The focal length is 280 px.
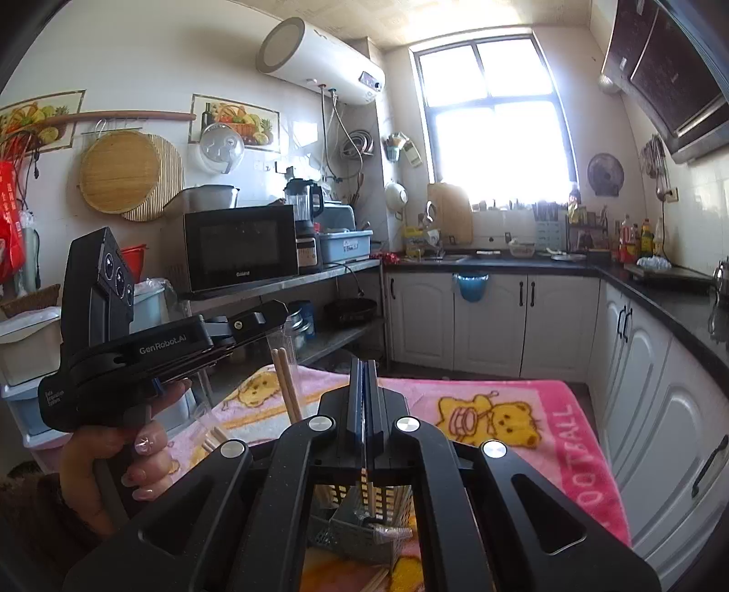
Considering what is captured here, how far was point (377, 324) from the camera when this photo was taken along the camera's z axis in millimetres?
1642

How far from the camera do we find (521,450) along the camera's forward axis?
0.357 meters

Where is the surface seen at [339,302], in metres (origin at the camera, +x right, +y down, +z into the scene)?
(-0.139, 0.019, 1.742)

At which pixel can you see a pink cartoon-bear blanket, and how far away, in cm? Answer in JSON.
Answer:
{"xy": [501, 410], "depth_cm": 47.7}

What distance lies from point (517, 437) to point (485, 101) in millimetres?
2278

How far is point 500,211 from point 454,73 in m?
1.310

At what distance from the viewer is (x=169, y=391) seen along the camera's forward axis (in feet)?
0.500

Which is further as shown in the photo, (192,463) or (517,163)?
(517,163)

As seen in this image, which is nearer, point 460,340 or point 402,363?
point 460,340

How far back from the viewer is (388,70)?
6.031 feet

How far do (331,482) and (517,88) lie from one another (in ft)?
8.193

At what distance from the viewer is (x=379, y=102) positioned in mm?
1745

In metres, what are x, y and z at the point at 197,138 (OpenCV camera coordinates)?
(-0.780, -0.763, 0.990)

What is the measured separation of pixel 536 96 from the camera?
1.371 meters

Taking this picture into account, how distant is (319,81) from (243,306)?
1396mm

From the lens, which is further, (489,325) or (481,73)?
(481,73)

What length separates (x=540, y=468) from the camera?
0.304 meters

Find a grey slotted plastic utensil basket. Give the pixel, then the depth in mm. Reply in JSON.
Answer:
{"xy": [355, 525], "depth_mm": 190}

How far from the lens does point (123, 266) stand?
5.94 inches
